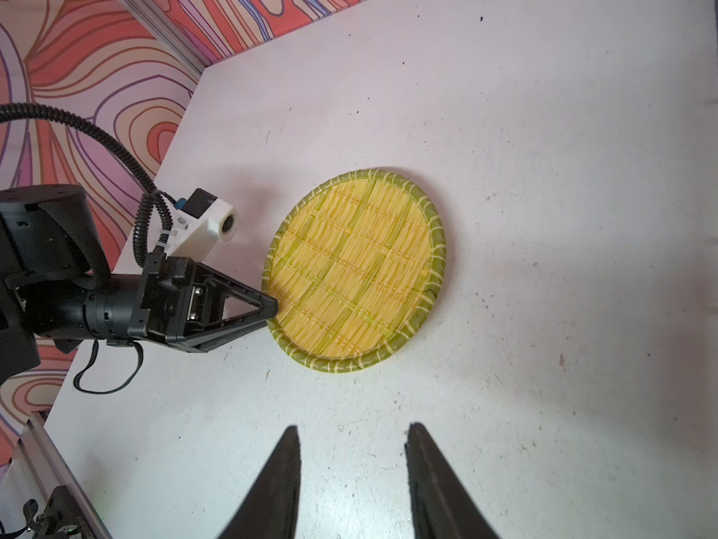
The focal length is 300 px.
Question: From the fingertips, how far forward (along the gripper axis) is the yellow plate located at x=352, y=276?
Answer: About 0.190 m

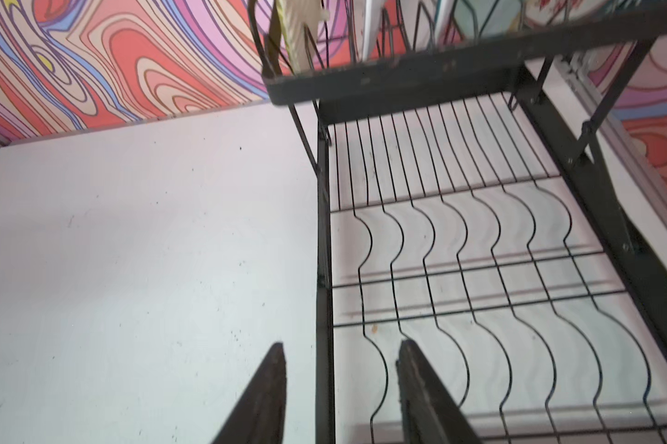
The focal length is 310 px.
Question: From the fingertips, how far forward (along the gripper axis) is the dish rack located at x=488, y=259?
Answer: About 0.191 m

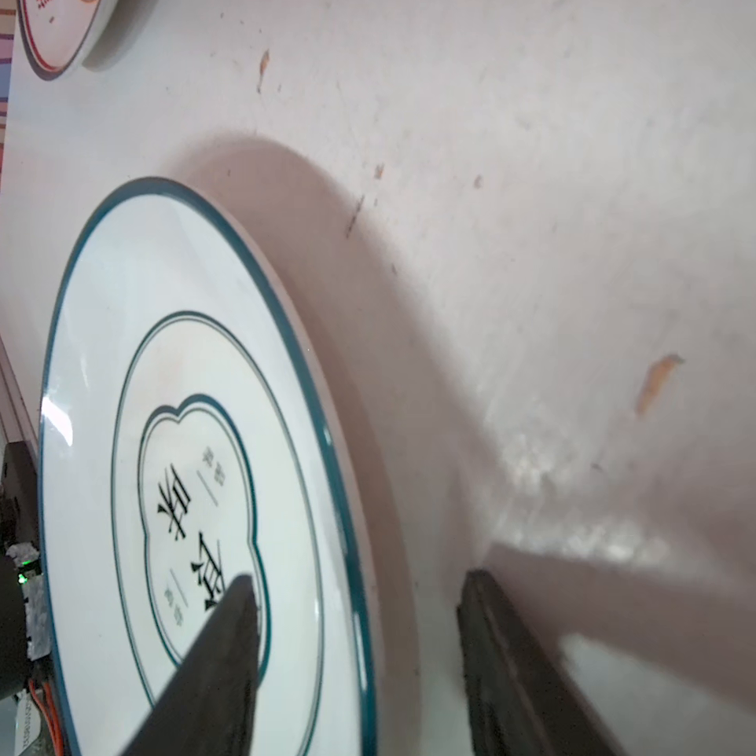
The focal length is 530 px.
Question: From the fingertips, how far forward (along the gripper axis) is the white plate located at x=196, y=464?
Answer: About 0.065 m

